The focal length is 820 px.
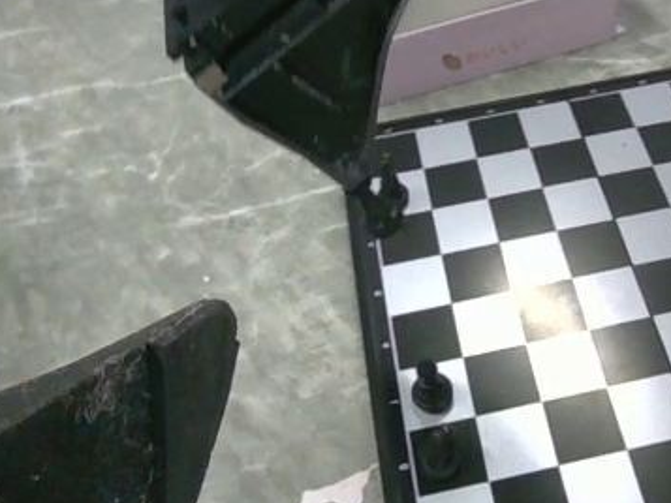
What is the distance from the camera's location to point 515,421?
0.370 meters

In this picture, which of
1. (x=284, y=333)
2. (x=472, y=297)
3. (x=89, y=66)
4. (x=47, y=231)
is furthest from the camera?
(x=89, y=66)

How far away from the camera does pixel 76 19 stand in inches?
25.75

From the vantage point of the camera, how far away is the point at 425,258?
17.12 inches

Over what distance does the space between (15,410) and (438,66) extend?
44.5 centimetres

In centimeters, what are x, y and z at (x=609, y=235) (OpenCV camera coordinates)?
(14.6, -0.8, 41.7)

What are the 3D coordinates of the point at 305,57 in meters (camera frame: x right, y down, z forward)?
(-0.009, -0.065, 0.278)

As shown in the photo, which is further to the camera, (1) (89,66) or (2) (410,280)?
(1) (89,66)

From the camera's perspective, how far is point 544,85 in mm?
515

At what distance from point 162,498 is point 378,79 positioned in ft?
0.654

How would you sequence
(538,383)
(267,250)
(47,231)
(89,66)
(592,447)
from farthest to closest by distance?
1. (89,66)
2. (47,231)
3. (267,250)
4. (538,383)
5. (592,447)

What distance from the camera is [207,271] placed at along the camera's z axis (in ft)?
1.585

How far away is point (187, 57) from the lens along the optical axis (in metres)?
0.265

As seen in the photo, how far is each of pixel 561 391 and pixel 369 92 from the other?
6.71 inches

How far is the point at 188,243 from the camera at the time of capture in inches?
19.65

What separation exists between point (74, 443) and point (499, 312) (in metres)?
0.321

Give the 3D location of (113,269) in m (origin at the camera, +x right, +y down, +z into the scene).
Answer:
(-0.123, 0.010, 0.499)

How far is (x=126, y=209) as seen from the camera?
52.6 centimetres

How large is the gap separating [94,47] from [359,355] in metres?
0.338

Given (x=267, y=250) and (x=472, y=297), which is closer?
(x=472, y=297)

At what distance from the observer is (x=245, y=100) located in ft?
0.915

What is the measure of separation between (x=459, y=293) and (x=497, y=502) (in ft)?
0.359

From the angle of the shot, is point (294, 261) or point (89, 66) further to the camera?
point (89, 66)
